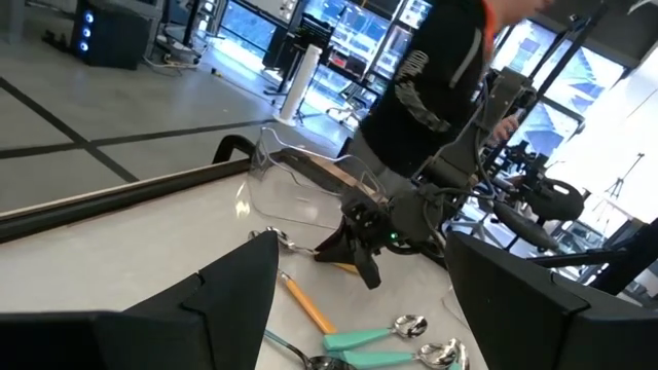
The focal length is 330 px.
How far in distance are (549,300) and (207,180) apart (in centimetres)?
59.1

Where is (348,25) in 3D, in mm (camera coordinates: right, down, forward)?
(203, -2136, 4341)

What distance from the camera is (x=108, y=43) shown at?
2726 mm

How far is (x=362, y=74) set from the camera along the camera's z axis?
4.341m

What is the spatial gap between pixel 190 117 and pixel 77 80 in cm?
80.7

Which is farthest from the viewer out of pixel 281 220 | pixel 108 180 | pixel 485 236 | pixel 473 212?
pixel 473 212

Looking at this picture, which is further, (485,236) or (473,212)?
(473,212)

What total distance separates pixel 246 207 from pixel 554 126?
4.476 metres

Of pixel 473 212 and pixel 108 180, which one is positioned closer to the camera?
pixel 108 180

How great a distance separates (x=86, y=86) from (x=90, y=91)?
0.080 meters

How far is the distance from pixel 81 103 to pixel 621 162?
4.998 m

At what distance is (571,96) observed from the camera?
387.5 cm

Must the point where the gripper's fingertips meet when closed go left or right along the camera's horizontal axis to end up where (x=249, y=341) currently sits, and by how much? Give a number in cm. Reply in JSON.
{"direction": "left", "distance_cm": 3.0}

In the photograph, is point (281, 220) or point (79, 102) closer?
point (281, 220)

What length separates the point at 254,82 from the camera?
4.428 m

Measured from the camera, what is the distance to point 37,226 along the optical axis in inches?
13.99

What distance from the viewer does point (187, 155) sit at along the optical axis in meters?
2.269

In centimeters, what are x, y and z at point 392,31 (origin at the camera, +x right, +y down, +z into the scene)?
(76.6, -201.3, 425.0)

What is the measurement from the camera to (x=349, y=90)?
14.452 feet

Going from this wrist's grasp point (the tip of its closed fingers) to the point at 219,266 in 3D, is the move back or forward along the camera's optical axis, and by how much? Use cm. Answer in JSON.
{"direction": "back", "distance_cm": 3.1}

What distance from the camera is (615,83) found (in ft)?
11.935

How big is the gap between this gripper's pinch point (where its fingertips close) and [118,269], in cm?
36.2

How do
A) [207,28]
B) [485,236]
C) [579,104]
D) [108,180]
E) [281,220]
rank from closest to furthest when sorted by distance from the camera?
[281,220] < [108,180] < [485,236] < [579,104] < [207,28]

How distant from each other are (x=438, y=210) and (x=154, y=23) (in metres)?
3.522

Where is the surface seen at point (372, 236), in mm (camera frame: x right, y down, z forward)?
(58, 71, 485)

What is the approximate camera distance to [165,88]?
3.030 metres

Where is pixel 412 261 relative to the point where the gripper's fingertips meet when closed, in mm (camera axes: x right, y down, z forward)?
(158, 134, 586)
